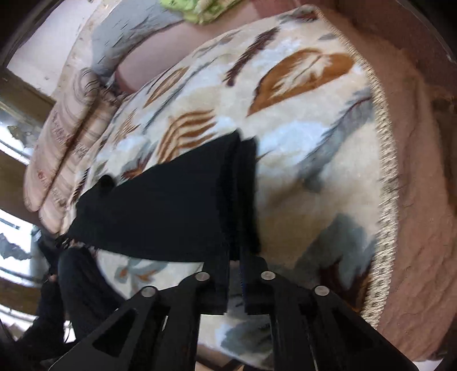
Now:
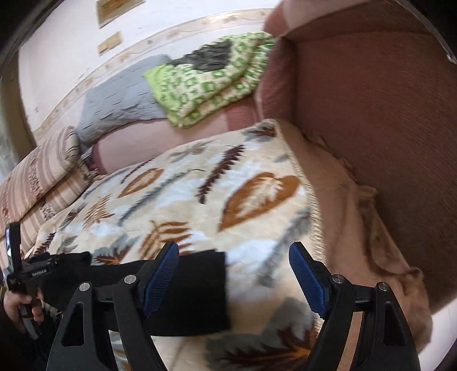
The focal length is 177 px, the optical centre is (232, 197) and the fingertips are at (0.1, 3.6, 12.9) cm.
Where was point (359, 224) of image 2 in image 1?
[437, 130]
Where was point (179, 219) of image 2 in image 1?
[202, 107]
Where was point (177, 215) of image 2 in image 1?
[199, 103]
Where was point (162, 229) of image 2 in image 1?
[180, 122]
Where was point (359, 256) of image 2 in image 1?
[438, 175]
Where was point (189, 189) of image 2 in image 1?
[216, 74]
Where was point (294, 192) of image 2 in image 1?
[349, 70]
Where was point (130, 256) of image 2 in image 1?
[150, 162]
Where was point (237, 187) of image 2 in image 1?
[274, 64]
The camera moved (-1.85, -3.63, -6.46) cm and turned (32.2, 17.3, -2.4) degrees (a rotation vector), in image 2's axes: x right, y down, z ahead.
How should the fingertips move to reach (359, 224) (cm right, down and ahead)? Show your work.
In image 1: (437, 130)
Lens distortion: too large to triangulate
Estimated depth ≈ 20.3 cm
Right of the camera ≈ 18.1 cm
Down from the camera ≈ 3.9 cm
Offset = (right, down, depth) - fingertips = (18.1, 3.9, 20.3) - (0.1, 3.6, 12.9) = (18.0, 0.3, 7.4) cm
Between the fingers? no
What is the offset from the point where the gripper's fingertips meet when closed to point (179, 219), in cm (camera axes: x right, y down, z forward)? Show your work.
In image 1: (202, 107)
Lens distortion: significant, but it mostly cancels in the depth
Corrected for the turn = (202, 107) rotated by (-32.2, -17.3, 2.4) degrees = (150, 209)
Disparity in x = 150 - 179 = -29 px
Pixels from centre = 150 - 232 = -82 px
Depth = (focal length · move right - pixels from centre · move ahead) / disparity = (177 · (-1.85) - (-82) · (-6.46)) / (-29) = (-327.45 - 529.72) / (-29) = -857.17 / (-29) = 29.6 cm
Right of the camera ≈ -9.3 cm
Down from the camera ≈ 3.9 cm
Offset = (right, down, depth) - fingertips = (-9.3, 3.9, 29.6) - (0.1, 3.6, 12.9) = (-9.4, 0.3, 16.7) cm
Between the fingers? no
